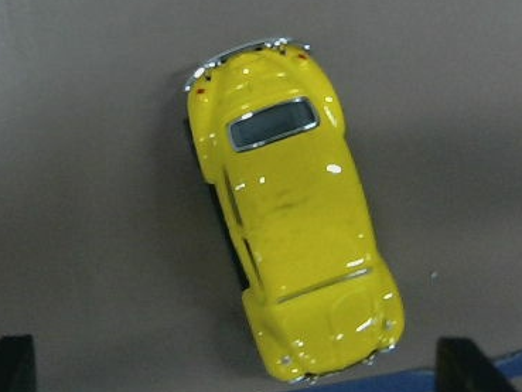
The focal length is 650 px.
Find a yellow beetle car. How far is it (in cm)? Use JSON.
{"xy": [323, 306], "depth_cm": 19.9}
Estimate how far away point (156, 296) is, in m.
0.221
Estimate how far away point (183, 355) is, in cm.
22.4
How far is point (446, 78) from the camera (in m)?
0.216
